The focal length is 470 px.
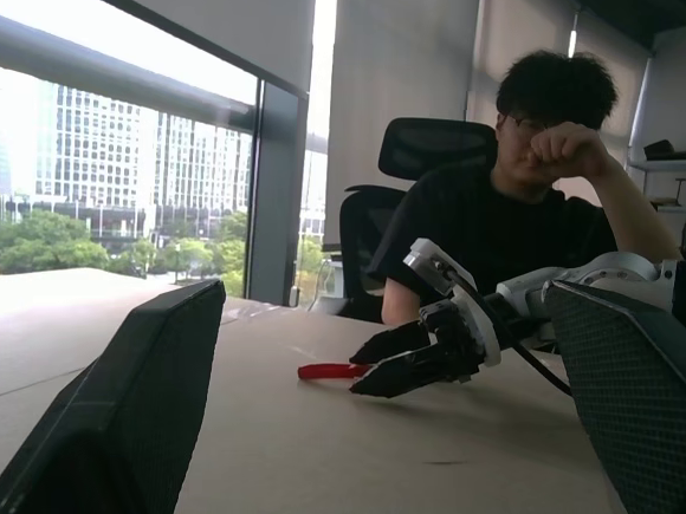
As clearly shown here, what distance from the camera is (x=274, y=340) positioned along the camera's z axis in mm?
508

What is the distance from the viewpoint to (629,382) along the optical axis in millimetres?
72

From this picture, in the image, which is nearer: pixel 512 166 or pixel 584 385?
pixel 584 385

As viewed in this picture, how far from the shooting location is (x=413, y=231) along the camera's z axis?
909 millimetres

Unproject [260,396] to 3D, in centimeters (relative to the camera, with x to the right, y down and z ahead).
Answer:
(-6.3, 10.6, 35.0)

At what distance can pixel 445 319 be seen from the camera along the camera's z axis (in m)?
0.348

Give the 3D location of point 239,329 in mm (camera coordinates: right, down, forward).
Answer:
(-122, 85, 543)

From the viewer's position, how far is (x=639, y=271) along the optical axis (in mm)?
368

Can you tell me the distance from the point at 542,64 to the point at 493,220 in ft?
0.941

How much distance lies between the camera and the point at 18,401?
0.307m

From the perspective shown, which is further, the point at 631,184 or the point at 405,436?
the point at 631,184

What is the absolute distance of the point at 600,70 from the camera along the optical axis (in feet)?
2.622

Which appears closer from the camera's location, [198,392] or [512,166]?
[198,392]

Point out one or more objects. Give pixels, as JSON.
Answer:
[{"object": "person", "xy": [512, 221]}]

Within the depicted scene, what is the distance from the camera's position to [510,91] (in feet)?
2.817

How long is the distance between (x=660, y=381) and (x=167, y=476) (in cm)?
7.4

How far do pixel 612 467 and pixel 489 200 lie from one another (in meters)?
0.865
